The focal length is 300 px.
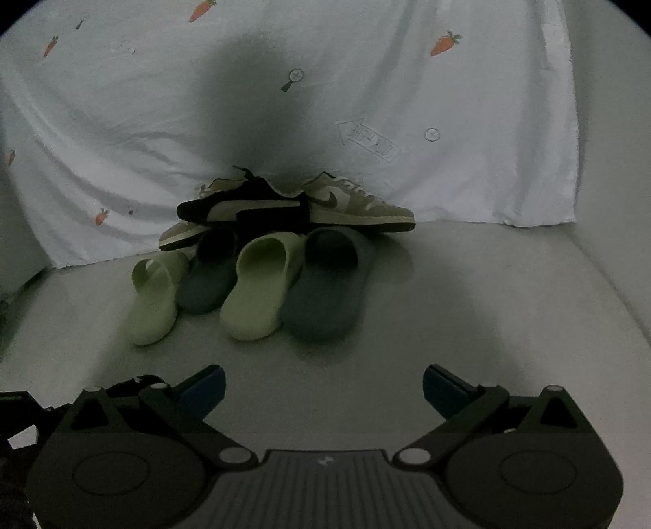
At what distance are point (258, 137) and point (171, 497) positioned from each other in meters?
0.623

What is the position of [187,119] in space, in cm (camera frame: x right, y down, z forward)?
(-29.2, -35.9, 51.0)

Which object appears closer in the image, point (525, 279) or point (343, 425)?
point (343, 425)

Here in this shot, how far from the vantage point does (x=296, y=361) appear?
373mm

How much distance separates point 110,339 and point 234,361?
0.927ft

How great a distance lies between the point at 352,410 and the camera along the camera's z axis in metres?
0.310

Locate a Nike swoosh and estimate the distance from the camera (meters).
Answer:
(330, 199), 0.550 meters

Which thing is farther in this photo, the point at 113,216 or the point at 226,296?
the point at 113,216

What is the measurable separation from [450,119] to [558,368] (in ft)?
1.551

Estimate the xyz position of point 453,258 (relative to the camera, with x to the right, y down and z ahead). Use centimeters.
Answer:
(22.3, -5.9, 50.0)

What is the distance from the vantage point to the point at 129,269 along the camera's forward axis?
64.6 cm

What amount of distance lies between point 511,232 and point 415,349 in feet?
1.264

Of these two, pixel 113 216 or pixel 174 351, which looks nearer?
pixel 174 351

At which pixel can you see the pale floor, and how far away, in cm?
(468,326), 37.6 cm

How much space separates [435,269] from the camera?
483 mm

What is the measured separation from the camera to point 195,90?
468 mm

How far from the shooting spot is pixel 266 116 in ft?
1.692

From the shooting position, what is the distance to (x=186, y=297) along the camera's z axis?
0.467 metres

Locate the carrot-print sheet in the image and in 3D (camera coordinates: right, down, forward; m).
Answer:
[406, 81], at (0.147, -0.391, 0.449)

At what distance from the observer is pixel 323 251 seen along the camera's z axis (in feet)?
1.511
